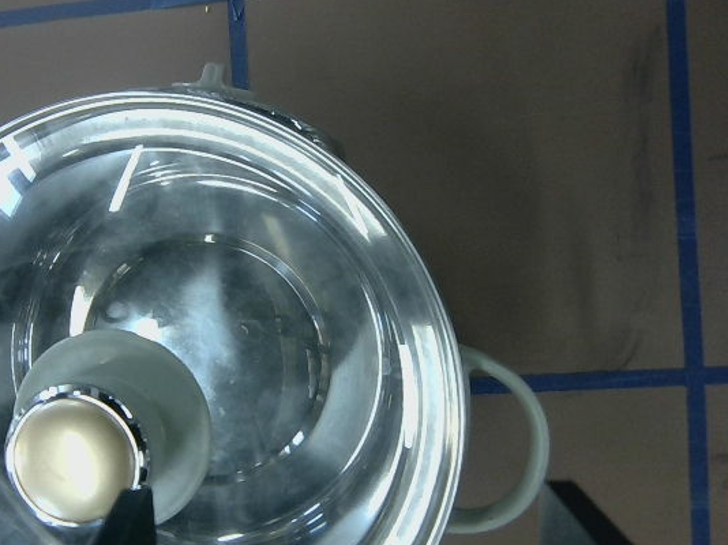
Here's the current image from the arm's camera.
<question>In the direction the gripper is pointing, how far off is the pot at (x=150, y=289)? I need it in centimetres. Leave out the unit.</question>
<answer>17.1</answer>
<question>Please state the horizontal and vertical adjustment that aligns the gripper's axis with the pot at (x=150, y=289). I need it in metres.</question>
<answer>left: 0.087, up: 0.031</answer>
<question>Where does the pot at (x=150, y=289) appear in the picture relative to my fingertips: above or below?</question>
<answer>above</answer>
